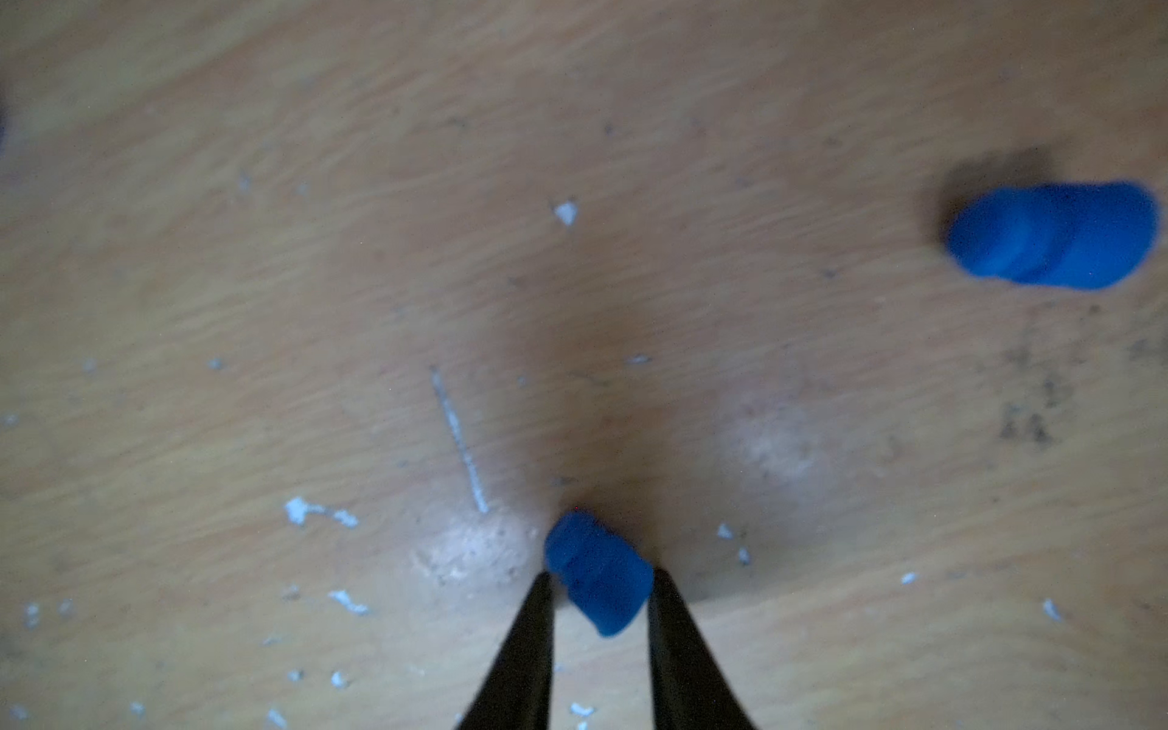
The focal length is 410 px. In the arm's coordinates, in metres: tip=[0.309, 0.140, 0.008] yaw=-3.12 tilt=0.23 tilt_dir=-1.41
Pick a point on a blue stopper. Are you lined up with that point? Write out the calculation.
Blue stopper: at (1072, 236)
Where the gripper would land: (594, 595)
Error right in the picture ≈ 0.072 m
Error up in the picture ≈ 0.075 m
Picture right, in the arm's axes = (cos(yaw), sin(yaw)) = (cos(-3.12), sin(-3.12)) = (-1.000, -0.022)
Picture up, in the arm's axes = (-sin(yaw), cos(yaw)) = (0.022, -1.000)
Move = error right · picture right + error up · picture up = 0.072 · (-1.000, -0.022) + 0.075 · (0.022, -1.000) = (-0.070, -0.077) m
Goal = tip + move = (0.309, 0.140) + (-0.070, -0.077) = (0.239, 0.063) m
Distance to move = √((-0.070)² + (-0.077)²) = 0.104 m
Lined up (within 0.02 m)? 0.104 ≥ 0.02, so no
